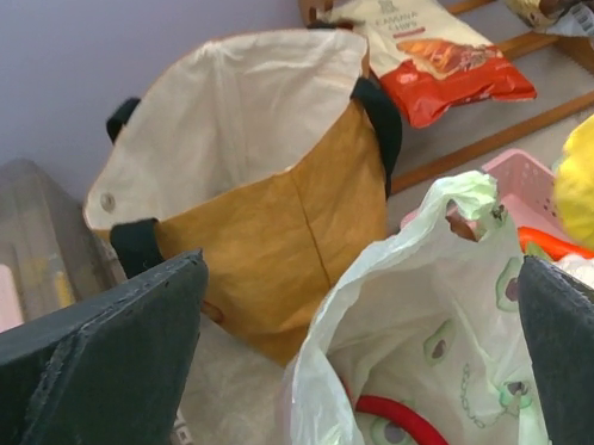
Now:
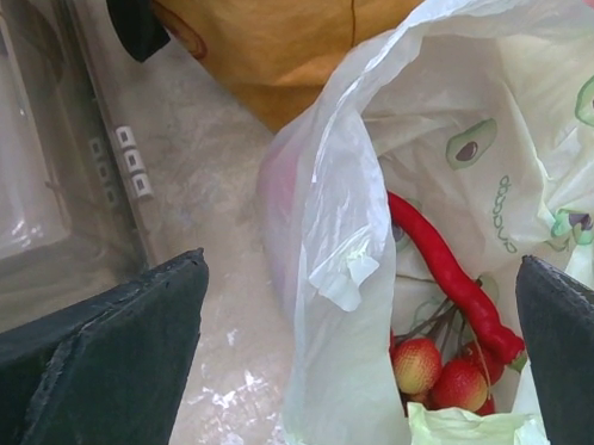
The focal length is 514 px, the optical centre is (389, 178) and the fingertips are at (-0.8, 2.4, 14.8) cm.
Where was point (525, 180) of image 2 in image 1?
[476, 365]
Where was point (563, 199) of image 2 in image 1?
[504, 374]
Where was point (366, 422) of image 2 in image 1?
out of view
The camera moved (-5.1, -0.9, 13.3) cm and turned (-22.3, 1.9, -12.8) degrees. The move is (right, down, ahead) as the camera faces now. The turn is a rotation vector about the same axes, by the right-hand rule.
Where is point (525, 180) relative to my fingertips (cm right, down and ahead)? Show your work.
Same point in image 1: (476, 365)
Lens distortion: small
Corrected for the turn = (476, 365) rotated by (22.3, -1.9, 12.8) degrees = (434, 170)
Parallax in x = 434 − 525 = -91 px
Pixels from centre = 434 − 389 = 45 px
Depth = (focal length × move right − pixels from centre × move ahead) / parallax = (514 × (-5.1) − 45 × 13.3) / (-91) = (-2621.4 − 598.5) / (-91) = -3219.9 / (-91) = 35.4 cm
Right of the camera = (x − centre x) × depth / focal length = (525 − 389) × 35.4 / 514 = 9.4 cm
Down from the camera = (y − centre y) × depth / focal length = (180 − 178) × 35.4 / 514 = 0.1 cm
Offset = (right, down, depth) − fingertips = (9.4, 0.1, 35.4) − (-0.8, 2.4, 14.8) = (10.2, -2.3, 20.6) cm
If I closed now, would that point be between the fingertips? no
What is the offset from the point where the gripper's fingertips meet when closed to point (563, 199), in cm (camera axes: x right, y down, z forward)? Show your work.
Same point in image 1: (504, 374)
Lens distortion: small
Corrected for the turn = (504, 374) rotated by (22.3, -1.9, 12.8) degrees = (457, 183)
Parallax in x = 457 − 563 = -106 px
Pixels from centre = 457 − 389 = 68 px
Depth = (focal length × move right − pixels from centre × move ahead) / parallax = (514 × (-5.1) − 68 × 13.3) / (-106) = (-2621.4 − 904.4) / (-106) = -3525.8 / (-106) = 33.3 cm
Right of the camera = (x − centre x) × depth / focal length = (563 − 389) × 33.3 / 514 = 11.3 cm
Down from the camera = (y − centre y) × depth / focal length = (199 − 178) × 33.3 / 514 = 1.4 cm
Offset = (right, down, depth) − fingertips = (11.3, 1.4, 33.3) − (-0.8, 2.4, 14.8) = (12.1, -1.0, 18.5) cm
If I closed now, would that point be between the fingertips? no
